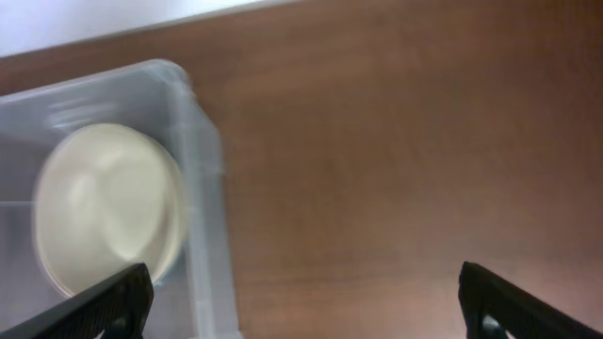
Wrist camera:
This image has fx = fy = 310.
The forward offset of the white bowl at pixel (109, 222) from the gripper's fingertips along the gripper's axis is 26.0 centimetres.
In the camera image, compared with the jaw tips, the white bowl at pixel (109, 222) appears higher.
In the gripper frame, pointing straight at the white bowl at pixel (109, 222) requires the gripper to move down.
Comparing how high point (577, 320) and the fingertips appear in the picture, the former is lower.
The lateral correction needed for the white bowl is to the left.
